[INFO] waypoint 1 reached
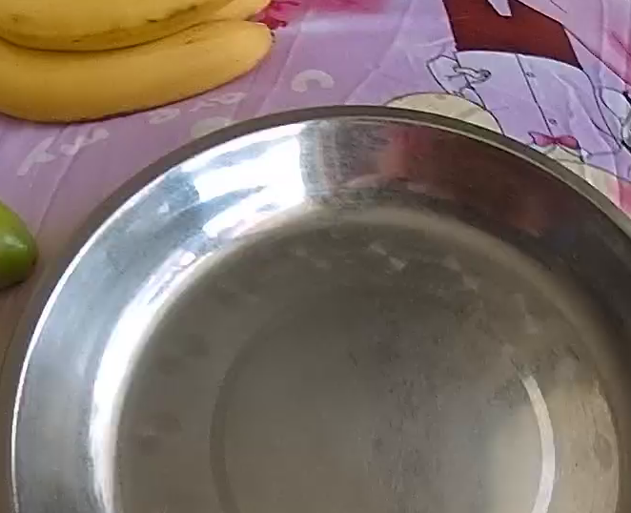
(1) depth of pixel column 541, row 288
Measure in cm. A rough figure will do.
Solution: Estimated at 22 cm.
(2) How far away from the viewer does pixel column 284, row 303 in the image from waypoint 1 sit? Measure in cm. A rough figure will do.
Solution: Pixel column 284, row 303 in the image from waypoint 1 sits about 21 cm away.
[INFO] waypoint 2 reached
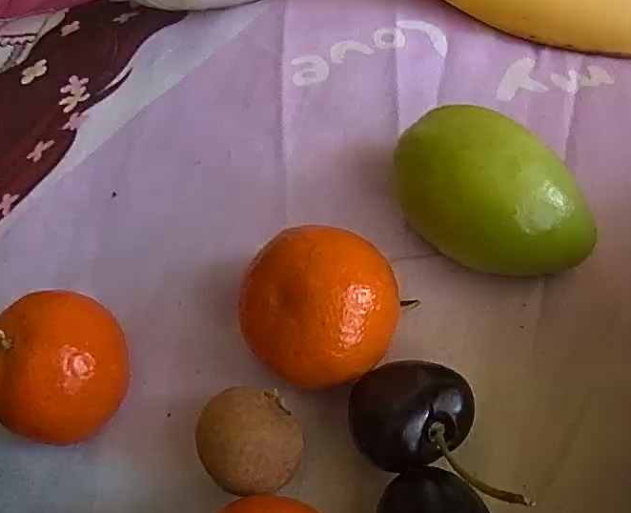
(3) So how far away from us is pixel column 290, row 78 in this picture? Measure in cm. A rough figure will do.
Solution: 19 cm from the camera.
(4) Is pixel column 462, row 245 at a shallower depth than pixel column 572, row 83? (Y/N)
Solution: Y.
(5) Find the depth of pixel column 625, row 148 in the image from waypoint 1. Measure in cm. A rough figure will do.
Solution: Estimated at 27 cm.
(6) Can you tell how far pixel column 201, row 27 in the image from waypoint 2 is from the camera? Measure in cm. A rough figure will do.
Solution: Somewhere near 22 cm.
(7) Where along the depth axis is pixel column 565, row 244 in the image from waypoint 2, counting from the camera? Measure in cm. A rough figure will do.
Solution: Pixel column 565, row 244 in the image from waypoint 2 sits about 13 cm away.
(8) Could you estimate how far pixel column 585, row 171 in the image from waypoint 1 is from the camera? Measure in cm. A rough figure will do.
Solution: Close to 25 cm.
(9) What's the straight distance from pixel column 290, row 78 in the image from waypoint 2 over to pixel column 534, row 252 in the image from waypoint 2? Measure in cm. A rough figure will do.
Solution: About 10 cm.
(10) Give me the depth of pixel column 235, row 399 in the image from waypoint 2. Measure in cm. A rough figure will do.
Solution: Around 13 cm.
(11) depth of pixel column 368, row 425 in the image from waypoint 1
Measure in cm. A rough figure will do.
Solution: The depth is 18 cm.
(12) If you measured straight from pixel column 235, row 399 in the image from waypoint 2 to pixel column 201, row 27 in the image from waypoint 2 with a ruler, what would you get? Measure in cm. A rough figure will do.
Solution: ~16 cm
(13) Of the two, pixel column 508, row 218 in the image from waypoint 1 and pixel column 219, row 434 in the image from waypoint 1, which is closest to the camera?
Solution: Pixel column 219, row 434 in the image from waypoint 1.
